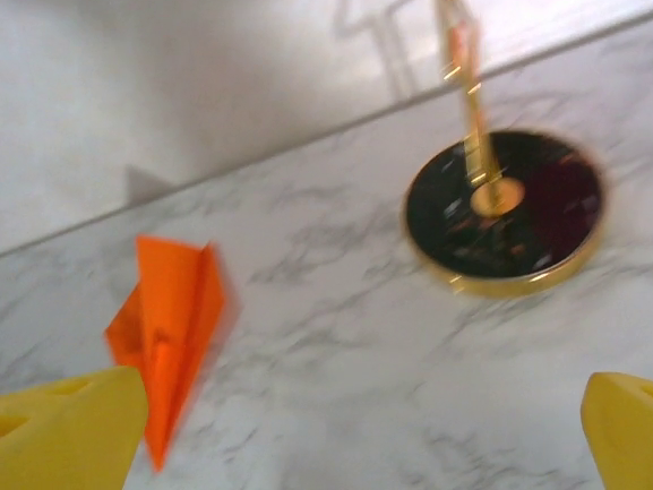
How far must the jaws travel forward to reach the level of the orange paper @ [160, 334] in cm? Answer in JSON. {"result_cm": 22.9}
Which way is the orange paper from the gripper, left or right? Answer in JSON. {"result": "left"}
